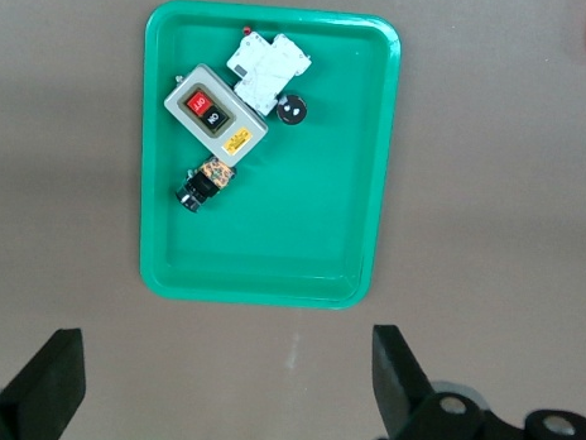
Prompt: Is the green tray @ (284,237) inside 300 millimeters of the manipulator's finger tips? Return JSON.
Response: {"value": false}

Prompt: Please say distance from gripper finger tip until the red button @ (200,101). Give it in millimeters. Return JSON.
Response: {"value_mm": 345}

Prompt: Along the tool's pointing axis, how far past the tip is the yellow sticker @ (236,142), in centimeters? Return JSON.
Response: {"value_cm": 34}

